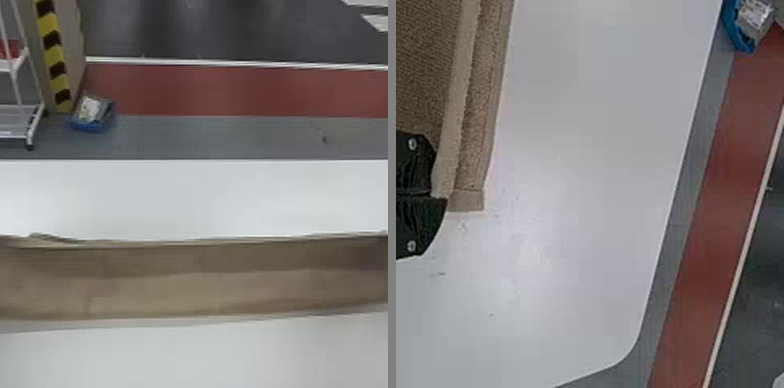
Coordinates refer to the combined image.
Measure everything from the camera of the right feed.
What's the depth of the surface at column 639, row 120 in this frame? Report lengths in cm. 34.8 cm.
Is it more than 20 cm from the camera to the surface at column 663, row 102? Yes.
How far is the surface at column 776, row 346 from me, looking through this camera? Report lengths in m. 3.927 m.
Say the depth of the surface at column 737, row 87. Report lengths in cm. 209.4 cm.
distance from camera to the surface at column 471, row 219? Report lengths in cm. 25.0 cm.
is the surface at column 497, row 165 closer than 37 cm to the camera Yes.
